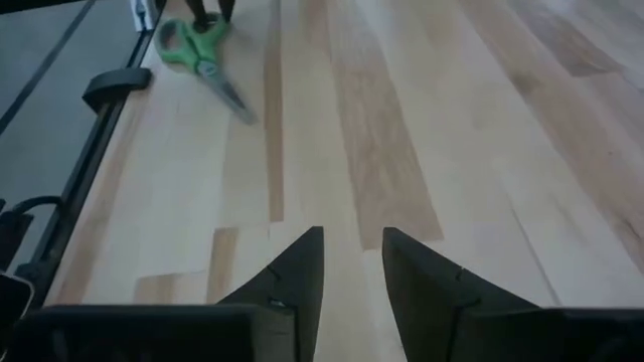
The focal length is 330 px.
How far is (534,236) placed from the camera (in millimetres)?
177

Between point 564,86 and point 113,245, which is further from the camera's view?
point 564,86

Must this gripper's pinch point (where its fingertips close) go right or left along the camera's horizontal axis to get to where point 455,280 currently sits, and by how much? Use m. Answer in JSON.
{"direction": "right", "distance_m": 0.018}

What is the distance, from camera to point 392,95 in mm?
256

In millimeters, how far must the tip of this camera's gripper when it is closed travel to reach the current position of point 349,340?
75

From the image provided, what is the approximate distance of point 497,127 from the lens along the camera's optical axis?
225 mm

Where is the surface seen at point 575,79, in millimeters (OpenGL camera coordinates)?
(189, 77, -243)

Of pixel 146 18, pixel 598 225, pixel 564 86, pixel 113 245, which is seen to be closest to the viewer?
pixel 598 225

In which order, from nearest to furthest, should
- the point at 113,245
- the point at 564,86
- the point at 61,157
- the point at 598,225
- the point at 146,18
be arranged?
the point at 598,225
the point at 113,245
the point at 564,86
the point at 61,157
the point at 146,18

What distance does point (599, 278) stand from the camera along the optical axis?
6.34 inches

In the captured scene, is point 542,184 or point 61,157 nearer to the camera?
point 542,184

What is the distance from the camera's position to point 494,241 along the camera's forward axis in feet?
0.58

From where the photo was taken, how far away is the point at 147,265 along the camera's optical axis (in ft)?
0.63

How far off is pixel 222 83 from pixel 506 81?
0.23 meters

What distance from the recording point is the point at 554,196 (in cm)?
19.0

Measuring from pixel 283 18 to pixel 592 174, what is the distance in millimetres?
304

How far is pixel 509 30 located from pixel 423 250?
0.29 meters

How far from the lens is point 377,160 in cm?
22.0

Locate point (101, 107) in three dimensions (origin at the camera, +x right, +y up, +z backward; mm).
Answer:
(-203, 69, -296)

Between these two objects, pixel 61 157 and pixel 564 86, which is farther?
pixel 61 157

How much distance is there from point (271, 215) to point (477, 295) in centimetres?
15.4

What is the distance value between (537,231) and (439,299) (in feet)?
0.48

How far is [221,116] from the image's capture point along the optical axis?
10.39 inches

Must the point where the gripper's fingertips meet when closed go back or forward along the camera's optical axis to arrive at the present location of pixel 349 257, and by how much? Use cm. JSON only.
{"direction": "forward", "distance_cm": 7.3}

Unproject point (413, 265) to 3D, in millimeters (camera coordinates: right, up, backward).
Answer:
(22, -20, -78)

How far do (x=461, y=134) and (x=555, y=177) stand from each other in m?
0.06

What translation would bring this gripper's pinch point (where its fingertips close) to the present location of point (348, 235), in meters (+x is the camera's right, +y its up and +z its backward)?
(0.004, -0.012, -0.081)
